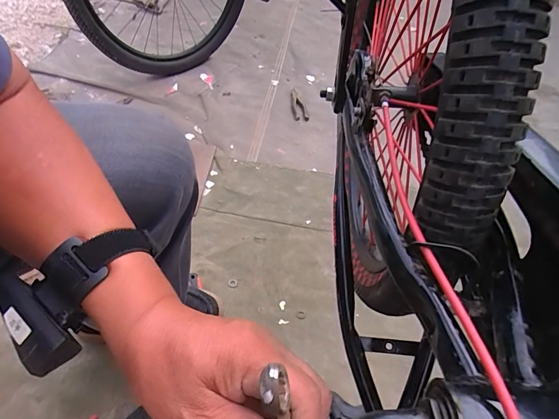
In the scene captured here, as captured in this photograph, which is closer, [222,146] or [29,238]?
[29,238]

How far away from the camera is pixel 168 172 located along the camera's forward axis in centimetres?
35.0

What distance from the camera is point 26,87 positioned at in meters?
0.263

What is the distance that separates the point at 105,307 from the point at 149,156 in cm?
15.2

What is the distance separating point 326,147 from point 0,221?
93.3cm

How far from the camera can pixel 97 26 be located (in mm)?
1059

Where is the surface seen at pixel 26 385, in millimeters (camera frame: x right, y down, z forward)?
(-438, 305, 634)

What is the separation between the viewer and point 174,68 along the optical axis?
4.273 ft

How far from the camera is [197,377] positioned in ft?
0.664

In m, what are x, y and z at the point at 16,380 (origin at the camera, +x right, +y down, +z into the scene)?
(-0.460, 0.298, 0.640)

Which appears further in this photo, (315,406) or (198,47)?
(198,47)

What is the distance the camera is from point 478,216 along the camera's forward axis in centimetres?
24.6

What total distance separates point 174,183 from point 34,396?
0.532m

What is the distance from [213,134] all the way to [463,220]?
3.134 ft

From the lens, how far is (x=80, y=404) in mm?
616

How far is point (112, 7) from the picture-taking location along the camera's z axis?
157.0 centimetres

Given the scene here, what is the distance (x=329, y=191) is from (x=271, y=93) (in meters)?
0.510

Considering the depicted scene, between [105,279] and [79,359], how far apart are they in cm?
53.7

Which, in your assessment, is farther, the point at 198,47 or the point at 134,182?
the point at 198,47

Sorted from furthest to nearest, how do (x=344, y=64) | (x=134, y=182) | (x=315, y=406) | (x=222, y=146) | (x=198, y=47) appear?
1. (x=198, y=47)
2. (x=222, y=146)
3. (x=344, y=64)
4. (x=134, y=182)
5. (x=315, y=406)

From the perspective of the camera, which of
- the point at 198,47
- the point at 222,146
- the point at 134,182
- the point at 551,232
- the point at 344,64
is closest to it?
the point at 551,232

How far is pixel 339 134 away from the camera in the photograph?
447mm

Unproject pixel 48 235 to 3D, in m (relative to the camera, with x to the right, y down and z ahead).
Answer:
(-0.150, 0.017, 0.238)
